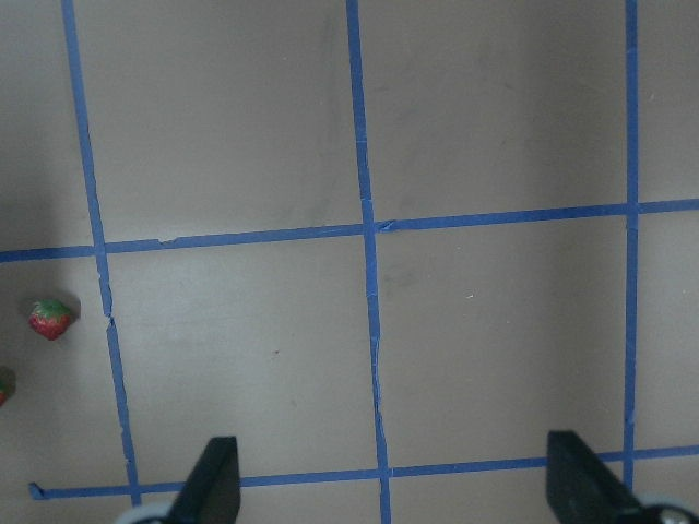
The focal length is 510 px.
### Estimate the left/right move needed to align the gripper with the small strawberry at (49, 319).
277mm left, more or less.

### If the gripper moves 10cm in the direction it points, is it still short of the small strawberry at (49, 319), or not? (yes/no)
Yes

